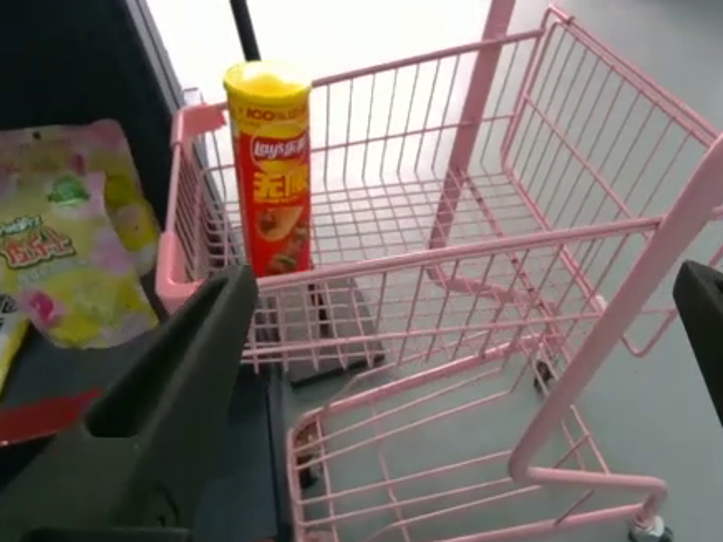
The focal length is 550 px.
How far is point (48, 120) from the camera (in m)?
0.662
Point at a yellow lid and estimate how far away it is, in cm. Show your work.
Pixel: (267, 80)
Opposite edges: (224, 75), (310, 84)
Span in pixels = sqrt((310 - 224)^2 + (84 - 75)^2) = 86 px
Real span ≈ 6.5 cm
Depth = focal length * real span / span in pixels = 550 * 6.5 / 86 = 41.6 cm
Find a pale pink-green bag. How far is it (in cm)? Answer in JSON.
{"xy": [50, 232], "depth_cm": 55.5}
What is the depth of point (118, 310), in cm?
61.8
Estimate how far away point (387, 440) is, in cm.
106.4
